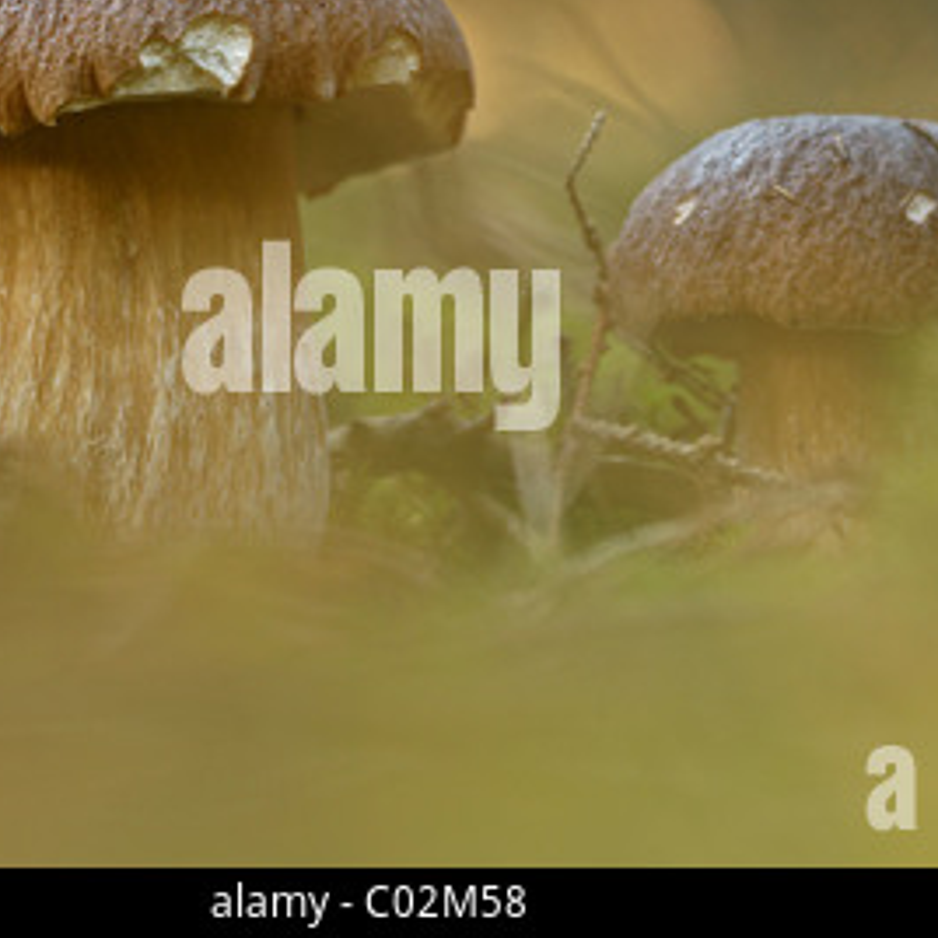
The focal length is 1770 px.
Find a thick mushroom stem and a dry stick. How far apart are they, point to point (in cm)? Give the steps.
Thick mushroom stem: pixel (124, 320), depth ≈ 29.7 cm
Dry stick: pixel (596, 337), depth ≈ 28.6 cm
Difference in the image plane ≈ 7.8 cm
Depth difference = 29.7 - 28.6 = 1.1 cm
Straight-line distance = √(difference in the image plane² + depth difference²) = √(7.8² + 1.1²) = 7.9 cm
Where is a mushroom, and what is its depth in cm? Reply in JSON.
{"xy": [110, 176], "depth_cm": 29.5}
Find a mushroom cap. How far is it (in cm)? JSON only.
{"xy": [99, 43], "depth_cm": 25.8}
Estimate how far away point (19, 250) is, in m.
0.303
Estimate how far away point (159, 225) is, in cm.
29.7
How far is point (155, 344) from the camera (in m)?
0.296
